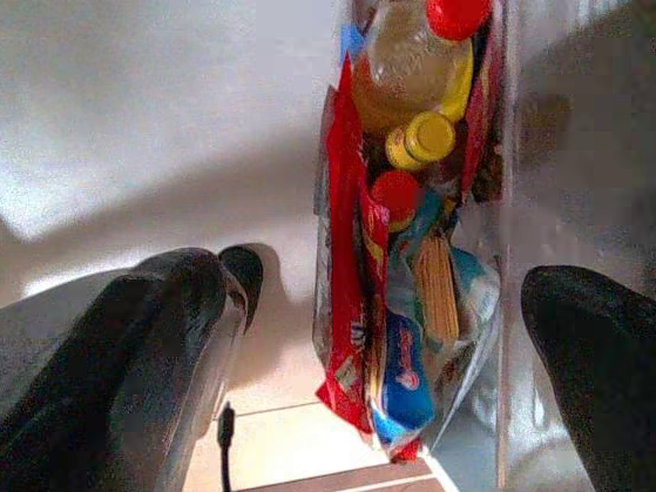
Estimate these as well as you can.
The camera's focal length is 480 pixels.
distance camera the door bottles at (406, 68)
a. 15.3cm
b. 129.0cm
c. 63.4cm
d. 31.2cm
d
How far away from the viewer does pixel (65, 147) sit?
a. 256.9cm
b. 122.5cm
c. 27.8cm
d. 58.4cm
d
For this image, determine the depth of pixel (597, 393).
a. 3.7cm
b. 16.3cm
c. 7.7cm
c
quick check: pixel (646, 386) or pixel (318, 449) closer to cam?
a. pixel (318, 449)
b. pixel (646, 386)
b
